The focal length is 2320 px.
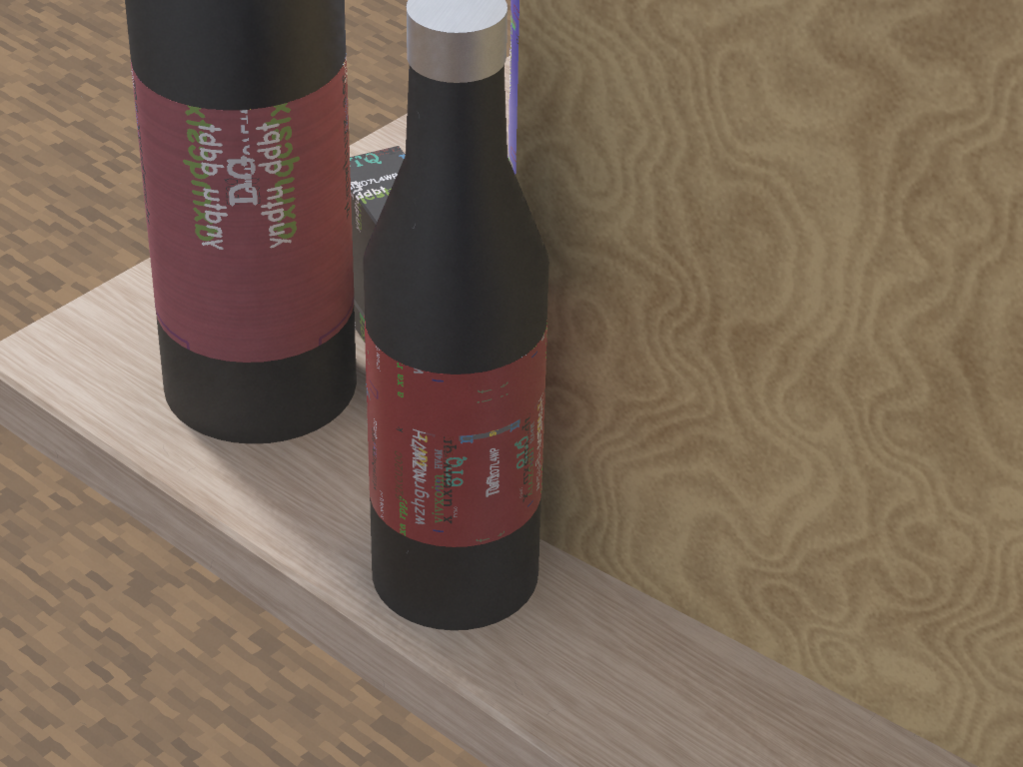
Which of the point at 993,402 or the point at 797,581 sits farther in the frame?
the point at 797,581

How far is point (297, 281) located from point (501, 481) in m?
0.125

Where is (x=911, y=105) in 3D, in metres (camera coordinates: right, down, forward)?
(0.111, -0.077, 0.645)

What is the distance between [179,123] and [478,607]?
197 millimetres

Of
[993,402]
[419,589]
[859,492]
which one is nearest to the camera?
[993,402]

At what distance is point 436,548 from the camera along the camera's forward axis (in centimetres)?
78.6

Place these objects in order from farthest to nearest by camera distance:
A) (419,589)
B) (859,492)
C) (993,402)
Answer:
1. (419,589)
2. (859,492)
3. (993,402)

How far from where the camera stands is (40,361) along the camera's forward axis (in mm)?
923

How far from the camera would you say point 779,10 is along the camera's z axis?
656mm

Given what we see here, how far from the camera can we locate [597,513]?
0.819m

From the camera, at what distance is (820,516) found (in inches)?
29.55

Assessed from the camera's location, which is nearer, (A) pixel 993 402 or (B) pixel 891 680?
(A) pixel 993 402

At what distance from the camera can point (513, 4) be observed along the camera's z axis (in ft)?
3.181

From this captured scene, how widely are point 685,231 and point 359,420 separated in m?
0.217

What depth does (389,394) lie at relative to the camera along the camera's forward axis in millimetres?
754

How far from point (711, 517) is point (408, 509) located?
10.3cm

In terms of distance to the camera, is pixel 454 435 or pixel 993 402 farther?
pixel 454 435

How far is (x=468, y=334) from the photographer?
72.7 centimetres

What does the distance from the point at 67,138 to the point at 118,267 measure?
9.29 inches

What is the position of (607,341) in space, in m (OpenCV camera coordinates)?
(0.032, -0.014, 0.770)

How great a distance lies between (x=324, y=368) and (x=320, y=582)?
0.092 metres

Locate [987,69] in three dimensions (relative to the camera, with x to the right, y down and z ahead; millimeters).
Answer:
(128, -85, 623)

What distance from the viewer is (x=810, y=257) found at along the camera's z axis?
2.284 ft
